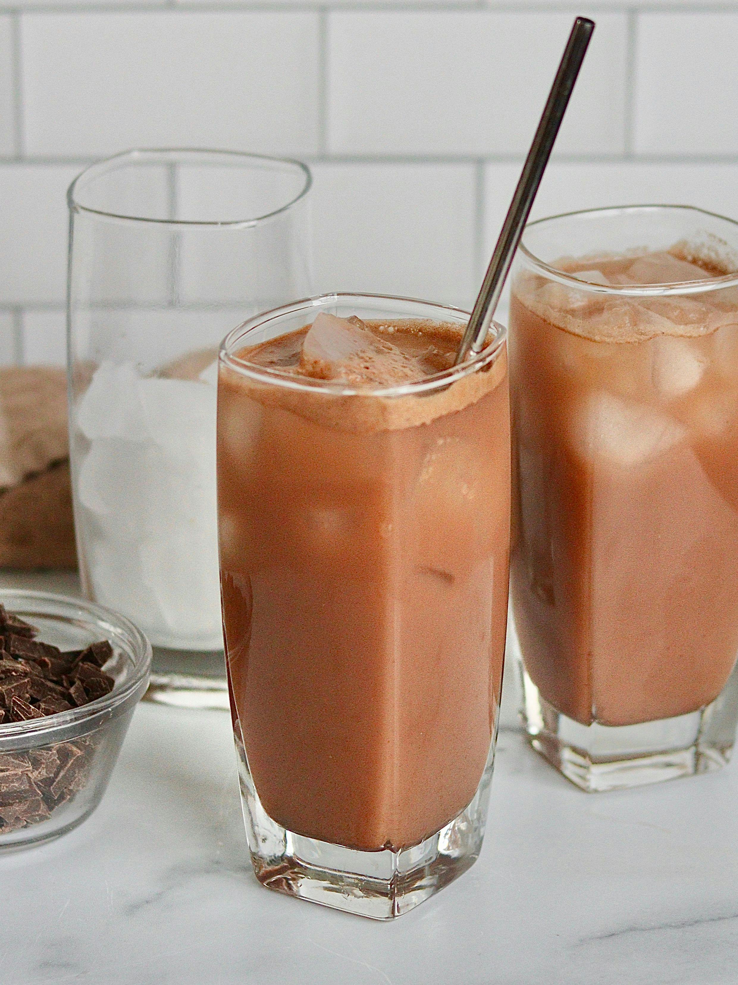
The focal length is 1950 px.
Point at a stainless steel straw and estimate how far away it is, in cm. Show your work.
Position in the image: (526, 188)
Opposite edges: (459, 362), (585, 20)
Apparent span = sqrt((585 - 459)^2 + (362 - 20)^2) = 364 px
Real span: about 8.8 cm
Distance = focal length * real span / apparent span = 1950 * 8.8 / 364 = 47.1 cm
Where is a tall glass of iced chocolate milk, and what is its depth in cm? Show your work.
Position in the image: (365, 595)
Opposite edges: (360, 299), (365, 915)
Apparent span = sqrt((365 - 360)^2 + (915 - 299)^2) = 616 px
Real span: about 15.5 cm
Distance = focal length * real span / apparent span = 1950 * 15.5 / 616 = 49.1 cm
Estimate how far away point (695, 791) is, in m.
0.566
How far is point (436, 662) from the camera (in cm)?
49.3
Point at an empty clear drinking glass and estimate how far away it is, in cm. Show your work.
Position in the image: (167, 371)
Opposite edges: (167, 698), (187, 151)
Apparent span = sqrt((187 - 167)^2 + (698 - 151)^2) = 547 px
Real span: about 16.4 cm
Distance = focal length * real span / apparent span = 1950 * 16.4 / 547 = 58.5 cm
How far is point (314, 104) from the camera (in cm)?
79.6
